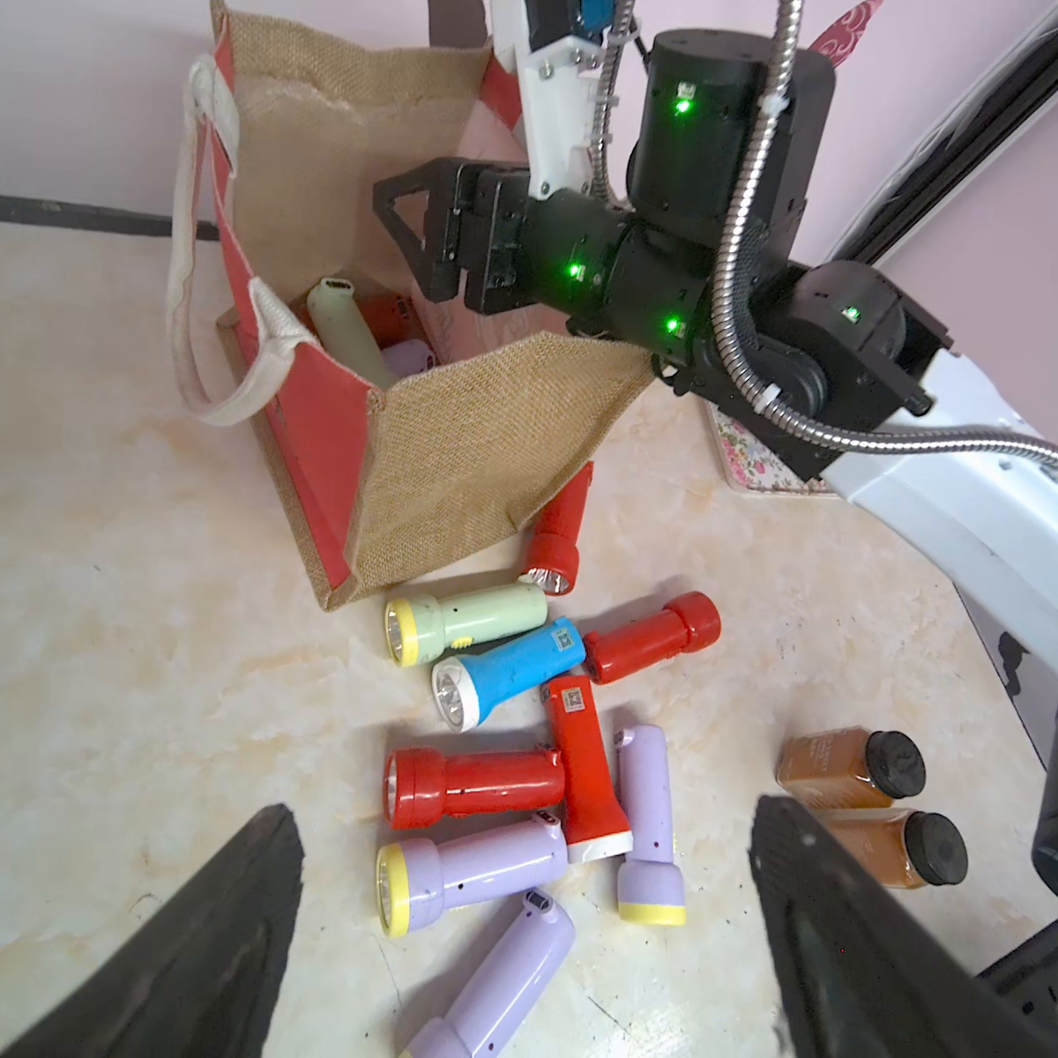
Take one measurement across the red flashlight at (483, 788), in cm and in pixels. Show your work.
True size ≈ 12.2 cm
Opposite edges: (384, 788), (563, 788)
Size in the image = 563 - 384 = 179 px
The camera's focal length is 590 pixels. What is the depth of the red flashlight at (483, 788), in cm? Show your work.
Distance = focal length * true size / size in the image = 590 * 12.2 / 179 = 40.2 cm
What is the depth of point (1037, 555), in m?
0.238
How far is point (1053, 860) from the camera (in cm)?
28.0
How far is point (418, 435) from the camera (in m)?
0.293
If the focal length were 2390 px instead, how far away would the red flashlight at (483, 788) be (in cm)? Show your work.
Distance = focal length * true size / size in the image = 2390 * 12.2 / 179 = 162.9 cm
